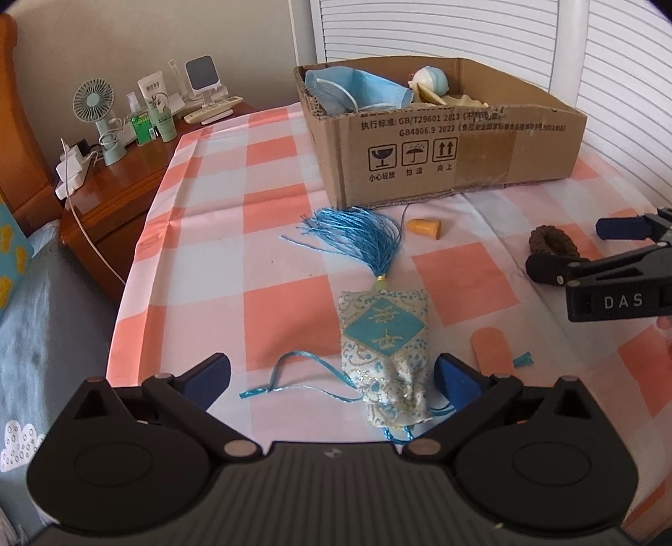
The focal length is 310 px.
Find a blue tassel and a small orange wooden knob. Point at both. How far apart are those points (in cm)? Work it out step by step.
Blue tassel: at (365, 235), depth ≈ 21.4 cm
Small orange wooden knob: at (430, 228), depth ≈ 20.4 cm
Difference in the image plane ≈ 4.5 cm
Depth difference = 21.4 - 20.4 = 1.0 cm
Straight-line distance = √(difference in the image plane² + depth difference²) = √(4.5² + 1.0²) = 4.6 cm
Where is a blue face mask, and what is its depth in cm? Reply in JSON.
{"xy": [341, 90], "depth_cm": 25.0}
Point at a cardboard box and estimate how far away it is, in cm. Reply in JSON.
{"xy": [416, 152], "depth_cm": 20.0}
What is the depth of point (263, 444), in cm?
13.4
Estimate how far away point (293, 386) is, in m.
0.153
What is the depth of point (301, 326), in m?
0.176
